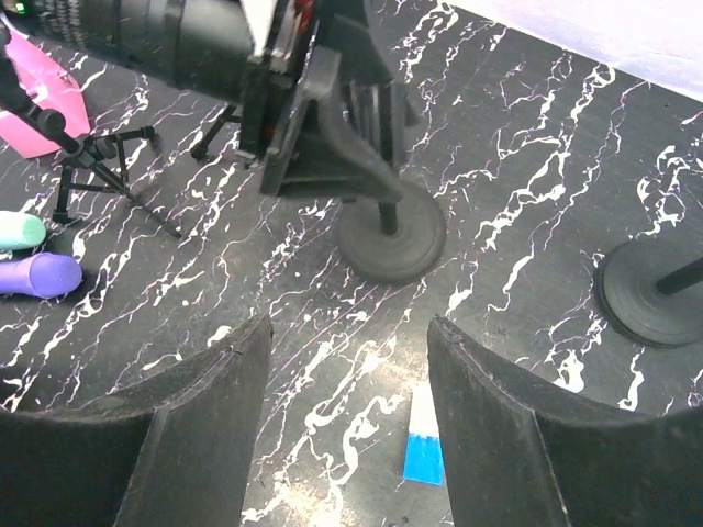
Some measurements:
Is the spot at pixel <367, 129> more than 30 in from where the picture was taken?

No

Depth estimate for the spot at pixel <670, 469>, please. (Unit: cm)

Approx. 4.1 cm

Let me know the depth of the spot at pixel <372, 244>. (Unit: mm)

Approx. 449 mm

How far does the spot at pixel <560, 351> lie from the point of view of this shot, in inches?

Approx. 16.2 in

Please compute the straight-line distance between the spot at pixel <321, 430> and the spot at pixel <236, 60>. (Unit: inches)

Approx. 13.1 in

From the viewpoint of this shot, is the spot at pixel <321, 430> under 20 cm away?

No

